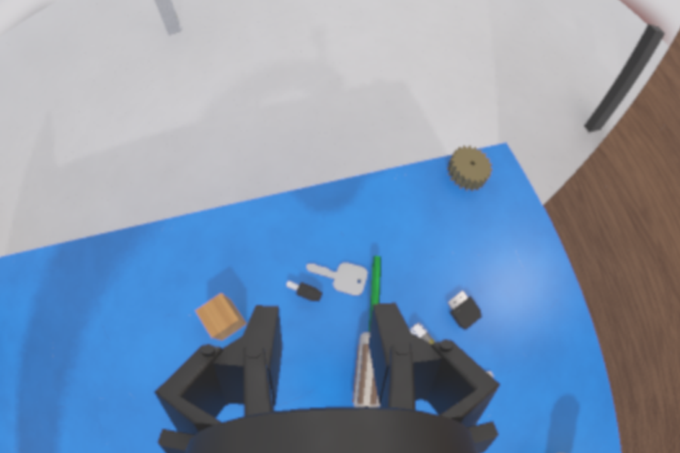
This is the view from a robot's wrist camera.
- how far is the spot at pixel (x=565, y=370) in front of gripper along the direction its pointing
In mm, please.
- 42 millimetres
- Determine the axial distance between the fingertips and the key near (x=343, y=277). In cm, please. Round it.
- 13 centimetres
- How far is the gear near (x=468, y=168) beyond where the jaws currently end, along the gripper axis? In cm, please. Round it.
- 20 centimetres
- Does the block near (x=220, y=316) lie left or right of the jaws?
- Left
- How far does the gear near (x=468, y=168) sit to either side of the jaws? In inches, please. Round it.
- 6 inches to the right
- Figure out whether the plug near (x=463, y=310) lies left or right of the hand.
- Right
